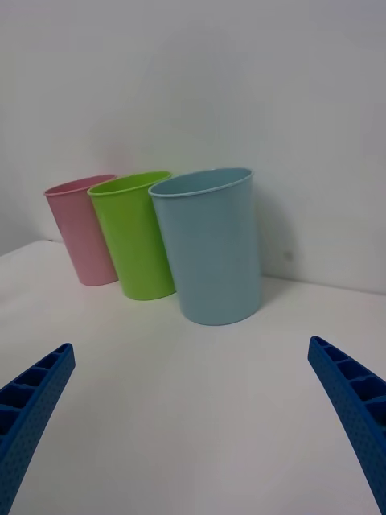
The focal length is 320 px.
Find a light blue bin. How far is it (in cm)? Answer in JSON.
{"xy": [209, 235], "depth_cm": 45.0}
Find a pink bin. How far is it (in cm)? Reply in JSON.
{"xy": [74, 213], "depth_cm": 65.8}
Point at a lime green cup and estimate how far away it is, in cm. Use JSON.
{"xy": [126, 215], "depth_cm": 55.5}
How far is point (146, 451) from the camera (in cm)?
33.8
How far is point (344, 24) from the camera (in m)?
0.394
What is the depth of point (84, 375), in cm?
46.6
